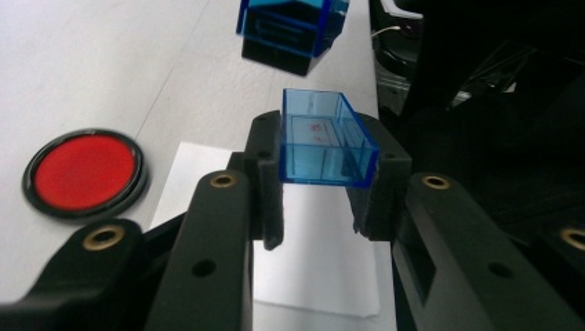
Input: How far does the point at (411,122) lie from the point of view of this shot?
A. 61.1 cm
B. 33.1 cm
Output: B
Input: So how far away from us is the point at (61,262) in this picture?
A. 8.0 cm
B. 12.1 cm
C. 18.4 cm
D. 5.2 cm
Output: D
Input: If you stretched a string from the point at (472,221) straight to the point at (61,262), how long would it be?
A. 16.3 cm
B. 8.1 cm
Output: B
Input: How much larger is the depth of the point at (76,88) than that of the point at (289,24)?
A. 13.2 cm
B. 7.4 cm
Output: A
Input: Depth check: which is nearer the camera, the point at (315,222) or the point at (472,221)?
A. the point at (315,222)
B. the point at (472,221)
Output: B
